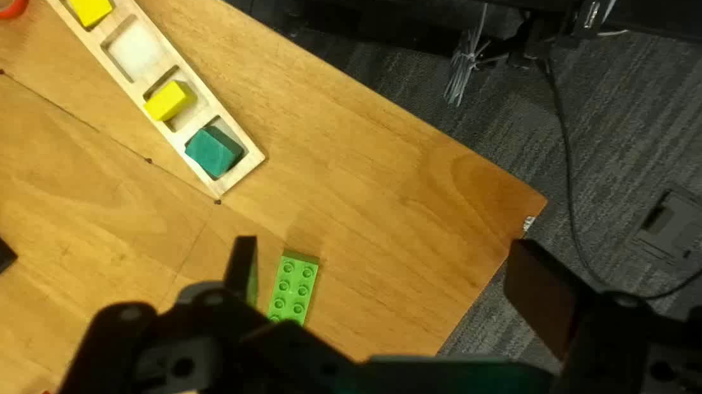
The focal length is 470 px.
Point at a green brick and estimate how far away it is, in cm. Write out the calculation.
Location: (293, 288)
Edges: (274, 283), (312, 292)
Size in pixels = sqrt((312 - 274)^2 + (292 - 283)^2) = 39 px
Physical size ≈ 3.2 cm
Depth = focal length * physical size / size in pixels = 470 * 3.2 / 39 = 38.6 cm
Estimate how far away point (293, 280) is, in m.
0.381
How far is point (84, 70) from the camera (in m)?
0.385
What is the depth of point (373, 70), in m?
1.211
